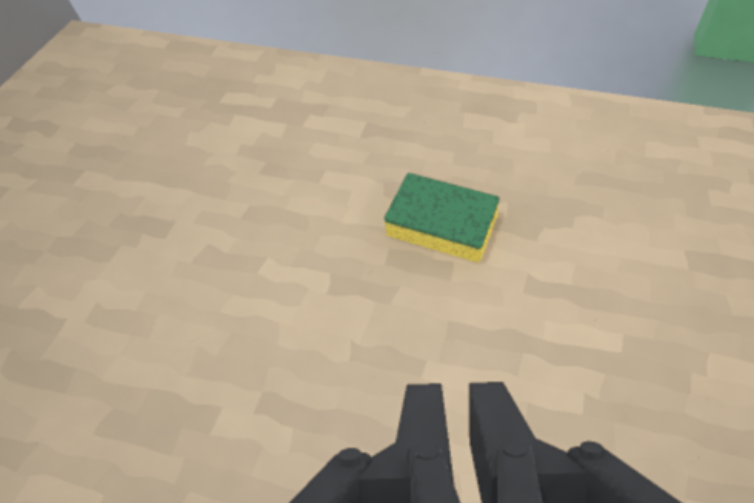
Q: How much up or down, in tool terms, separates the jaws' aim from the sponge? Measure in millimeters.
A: Up by 24 mm.
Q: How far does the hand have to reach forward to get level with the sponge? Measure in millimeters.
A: 313 mm.
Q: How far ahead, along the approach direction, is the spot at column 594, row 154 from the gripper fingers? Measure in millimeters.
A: 390 mm.
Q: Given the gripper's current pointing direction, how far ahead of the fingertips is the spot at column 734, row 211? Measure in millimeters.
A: 337 mm.
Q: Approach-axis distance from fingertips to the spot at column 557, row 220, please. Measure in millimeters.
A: 338 mm.
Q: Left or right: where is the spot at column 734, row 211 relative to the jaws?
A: Right.
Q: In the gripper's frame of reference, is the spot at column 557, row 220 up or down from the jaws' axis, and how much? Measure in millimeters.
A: Up by 18 mm.
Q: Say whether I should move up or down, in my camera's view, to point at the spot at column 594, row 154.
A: Up.
